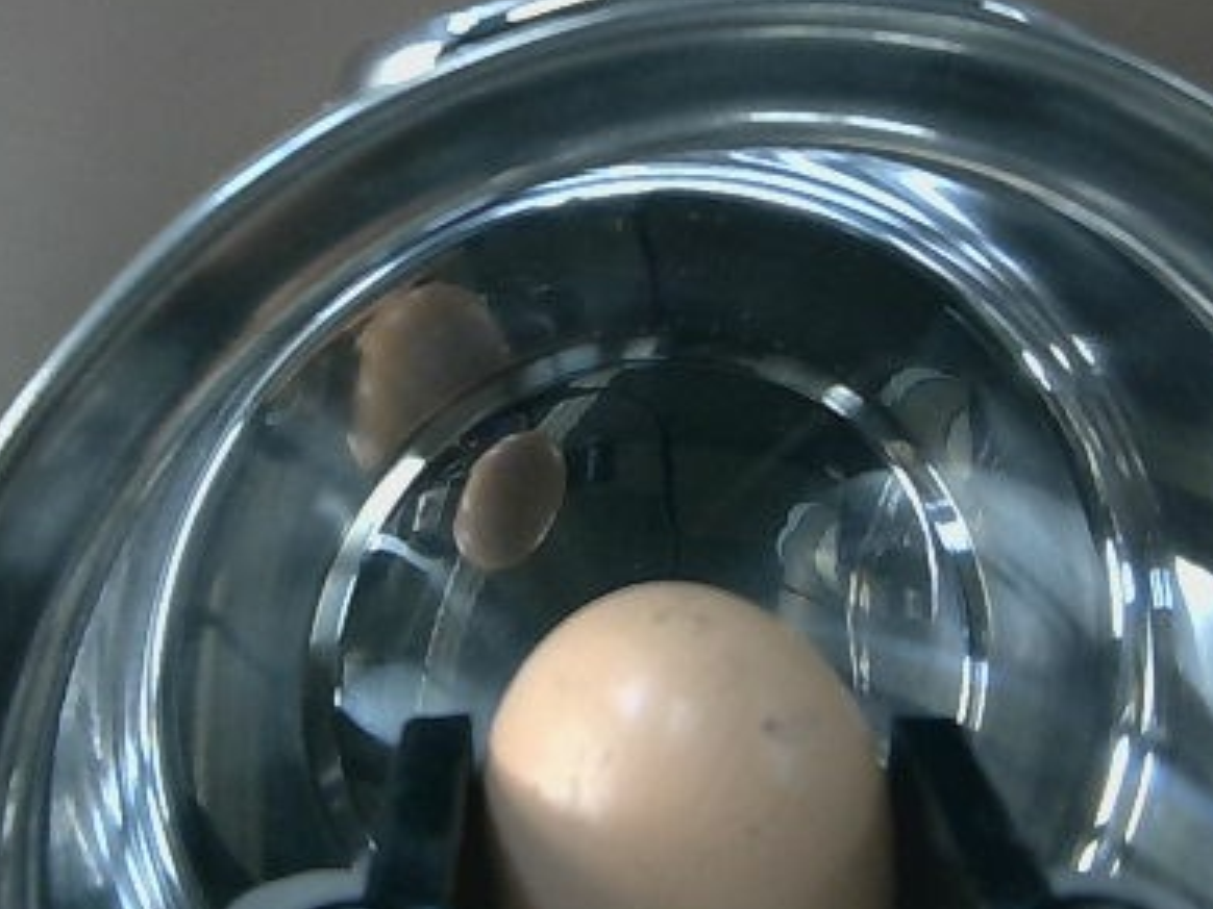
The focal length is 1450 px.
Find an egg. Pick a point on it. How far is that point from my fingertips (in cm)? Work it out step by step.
Where the fingertips would meet: at (679, 805), depth: about 16.0 cm
Egg: at (689, 810), depth: about 13.3 cm
Forward = object depth - fingertip depth = 13.3 - 16.0 = -2.7 cm
Right of the fingertips: about -0.1 cm
Down from the fingertips: about -1.0 cm
Total distance = sqrt(forward^2 + right^2 + down^2) = sqrt((-2.7)^2 + (-0.1)^2 + (-1.0)^2) = 2.9 cm
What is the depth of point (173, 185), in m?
0.300
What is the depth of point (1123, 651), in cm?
26.3
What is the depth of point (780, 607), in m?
0.273
